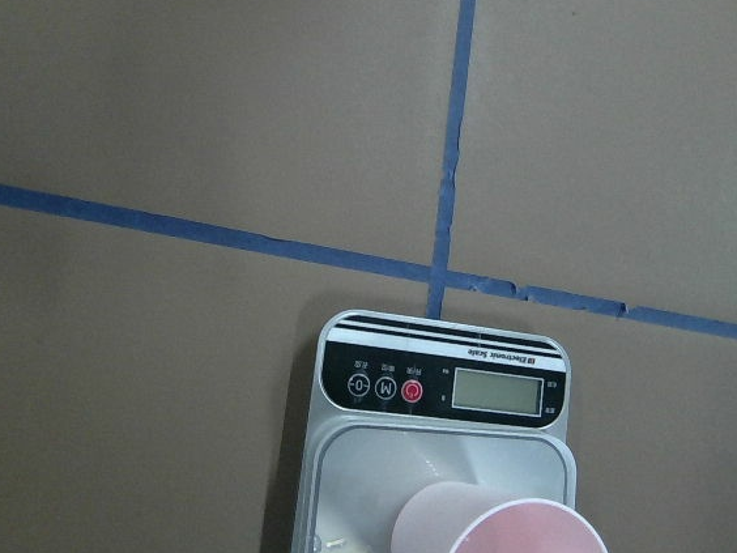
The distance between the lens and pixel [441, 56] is 369 millimeters.
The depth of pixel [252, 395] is 321 millimeters.
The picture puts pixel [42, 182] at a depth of 306 millimeters.
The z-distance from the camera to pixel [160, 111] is 324 millimeters.
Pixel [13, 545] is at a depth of 286 millimeters.
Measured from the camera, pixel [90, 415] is 301 millimeters away.
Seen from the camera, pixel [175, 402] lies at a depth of 311 millimeters.
